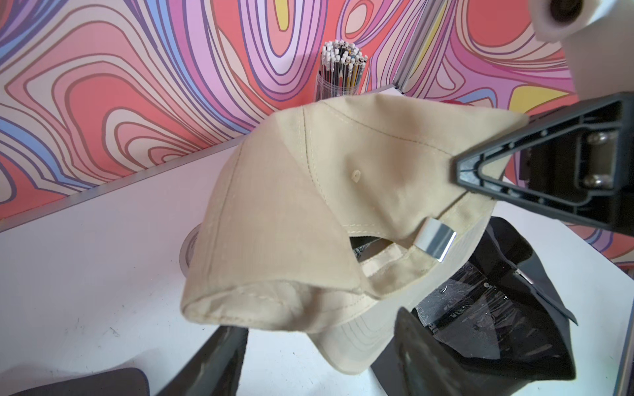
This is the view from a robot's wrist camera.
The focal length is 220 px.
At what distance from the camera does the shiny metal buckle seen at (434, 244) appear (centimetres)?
14.2 cm
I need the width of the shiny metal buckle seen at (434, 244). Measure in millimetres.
21 mm
